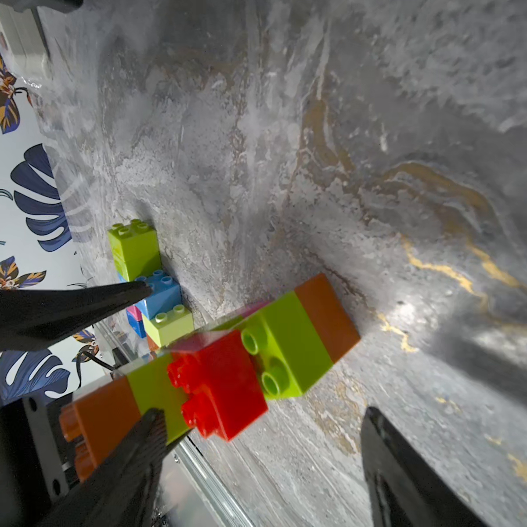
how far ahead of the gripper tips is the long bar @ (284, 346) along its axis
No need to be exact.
roughly 2 cm
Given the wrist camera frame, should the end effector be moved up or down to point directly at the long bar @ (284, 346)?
up
